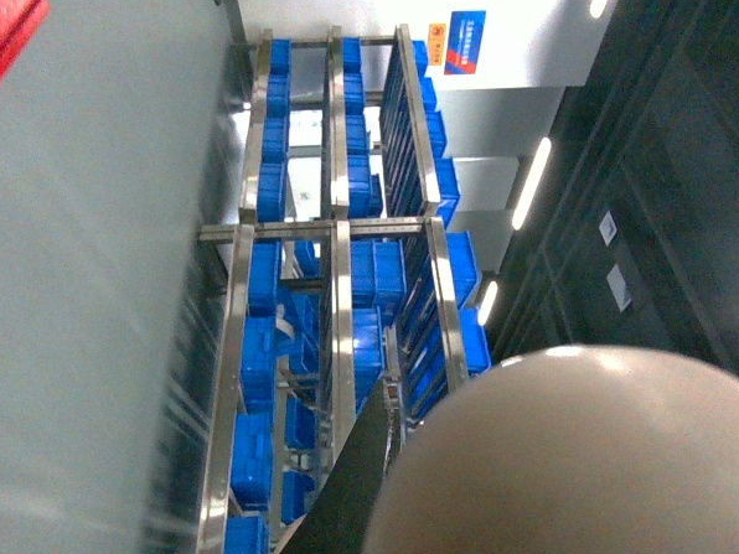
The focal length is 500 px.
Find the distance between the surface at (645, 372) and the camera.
Depth: 0.077 m.
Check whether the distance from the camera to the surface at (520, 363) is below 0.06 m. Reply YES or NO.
NO
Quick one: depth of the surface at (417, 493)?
I'd estimate 0.075 m.
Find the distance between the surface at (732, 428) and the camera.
Looks like 0.068 m.
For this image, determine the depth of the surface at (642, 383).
Maybe 0.075 m.
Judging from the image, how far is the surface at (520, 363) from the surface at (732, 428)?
~0.031 m
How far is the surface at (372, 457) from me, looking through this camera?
The surface at (372, 457) sits about 0.095 m away.
